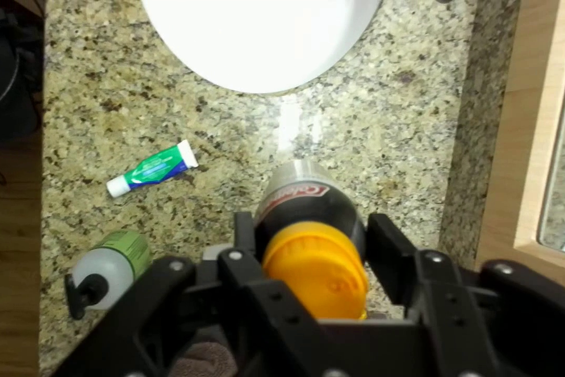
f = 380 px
Of the small toothpaste tube and the bottle near (310,228), the shallower in depth is the bottle.
For the small toothpaste tube, the width is 33 mm.
The longest side of the small toothpaste tube is approximately 118 mm.
